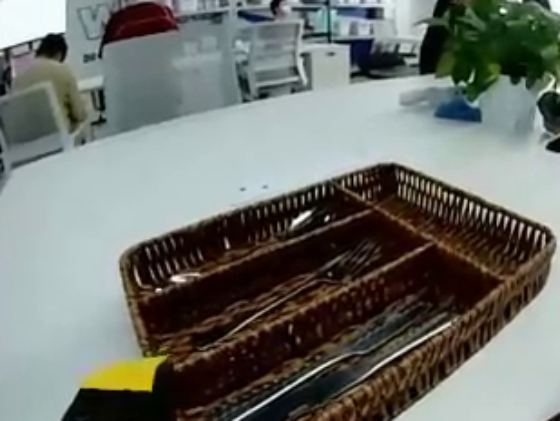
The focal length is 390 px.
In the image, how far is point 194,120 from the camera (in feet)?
3.181

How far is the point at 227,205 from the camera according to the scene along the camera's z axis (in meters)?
0.534

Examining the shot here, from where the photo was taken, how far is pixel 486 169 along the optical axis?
54.6 cm

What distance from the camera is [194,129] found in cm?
89.9

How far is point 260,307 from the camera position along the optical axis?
0.336m

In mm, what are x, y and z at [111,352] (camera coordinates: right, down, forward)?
(-160, 127, 308)

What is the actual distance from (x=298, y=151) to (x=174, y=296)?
1.442ft

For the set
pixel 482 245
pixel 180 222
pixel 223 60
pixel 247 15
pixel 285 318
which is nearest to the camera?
pixel 285 318

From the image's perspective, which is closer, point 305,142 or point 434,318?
point 434,318

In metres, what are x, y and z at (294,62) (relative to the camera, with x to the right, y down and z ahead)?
(0.074, -1.118, 2.790)

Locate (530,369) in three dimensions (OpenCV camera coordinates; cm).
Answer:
(17.2, 12.3, 21.9)

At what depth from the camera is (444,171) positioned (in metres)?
0.560

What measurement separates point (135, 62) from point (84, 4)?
372.9cm

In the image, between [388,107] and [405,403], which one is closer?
[405,403]

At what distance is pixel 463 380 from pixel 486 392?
0.020 m

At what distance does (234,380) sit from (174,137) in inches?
27.79

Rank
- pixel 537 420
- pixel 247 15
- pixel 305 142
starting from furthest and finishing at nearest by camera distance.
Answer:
pixel 247 15 > pixel 305 142 > pixel 537 420

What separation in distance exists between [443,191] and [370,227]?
100mm

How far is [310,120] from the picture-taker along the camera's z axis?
2.876 ft

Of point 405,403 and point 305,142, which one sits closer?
point 405,403

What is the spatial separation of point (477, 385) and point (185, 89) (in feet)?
3.751

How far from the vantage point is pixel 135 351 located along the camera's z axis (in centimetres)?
30.9

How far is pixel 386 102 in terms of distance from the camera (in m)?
0.986
